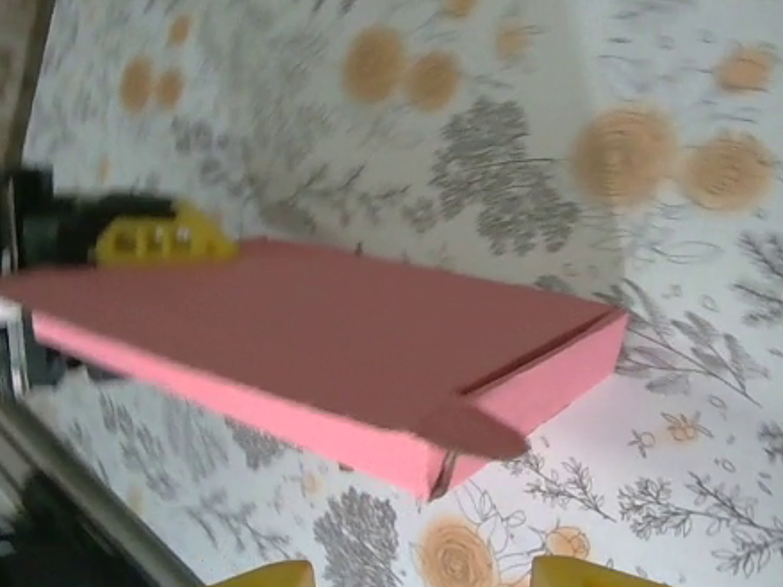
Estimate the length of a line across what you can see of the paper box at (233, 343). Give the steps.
Physical size ≈ 20.2 cm
Endpoints: (2, 297), (561, 409)
Size in pixels = sqrt((561 - 2)^2 + (409 - 297)^2) = 570 px
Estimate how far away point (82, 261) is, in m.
0.286
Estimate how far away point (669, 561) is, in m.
0.269
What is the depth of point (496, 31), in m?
0.319
